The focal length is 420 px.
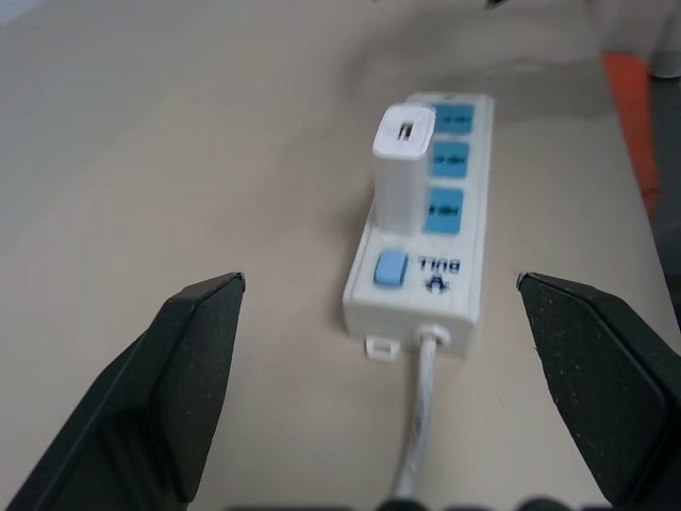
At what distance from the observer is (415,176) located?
0.168m

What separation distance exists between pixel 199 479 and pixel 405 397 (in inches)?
4.67

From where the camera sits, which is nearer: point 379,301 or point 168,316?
point 168,316

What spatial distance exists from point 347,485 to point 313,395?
3.9 centimetres

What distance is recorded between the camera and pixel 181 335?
0.068m

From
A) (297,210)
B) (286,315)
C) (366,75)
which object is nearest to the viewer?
(286,315)

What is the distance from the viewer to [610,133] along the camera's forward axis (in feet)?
0.891

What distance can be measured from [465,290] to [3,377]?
226 mm

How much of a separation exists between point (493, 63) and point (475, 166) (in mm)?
180

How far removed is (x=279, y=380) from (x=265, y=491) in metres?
0.045

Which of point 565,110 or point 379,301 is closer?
point 379,301

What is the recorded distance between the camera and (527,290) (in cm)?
10.0

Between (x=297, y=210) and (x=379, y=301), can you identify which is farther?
(x=297, y=210)

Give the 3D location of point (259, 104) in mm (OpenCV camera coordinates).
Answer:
(-68, -126, 346)

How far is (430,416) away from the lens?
17.0cm

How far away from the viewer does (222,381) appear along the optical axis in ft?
0.287

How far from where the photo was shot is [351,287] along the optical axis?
183 mm

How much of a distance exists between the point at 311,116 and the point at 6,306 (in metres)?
0.234

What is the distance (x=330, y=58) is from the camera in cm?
38.5

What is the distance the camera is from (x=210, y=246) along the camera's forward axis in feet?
0.806

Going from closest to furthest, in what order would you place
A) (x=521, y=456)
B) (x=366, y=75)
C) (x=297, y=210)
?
1. (x=521, y=456)
2. (x=297, y=210)
3. (x=366, y=75)

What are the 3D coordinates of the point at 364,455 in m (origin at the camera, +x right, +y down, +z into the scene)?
(0.009, 0.078, 0.164)

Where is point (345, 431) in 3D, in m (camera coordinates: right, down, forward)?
(0.002, 0.071, 0.171)
